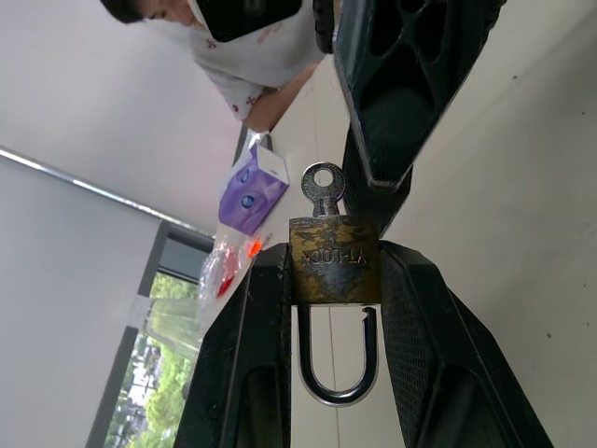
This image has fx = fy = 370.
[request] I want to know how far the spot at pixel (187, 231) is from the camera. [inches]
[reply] 42.6
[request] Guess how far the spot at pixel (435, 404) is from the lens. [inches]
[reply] 2.4
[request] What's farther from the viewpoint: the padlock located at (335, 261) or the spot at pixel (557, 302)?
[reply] spot at pixel (557, 302)
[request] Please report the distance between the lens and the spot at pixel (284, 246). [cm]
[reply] 9.5
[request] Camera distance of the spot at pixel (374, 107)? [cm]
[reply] 7.5
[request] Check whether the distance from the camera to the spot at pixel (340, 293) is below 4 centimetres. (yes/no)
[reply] No.
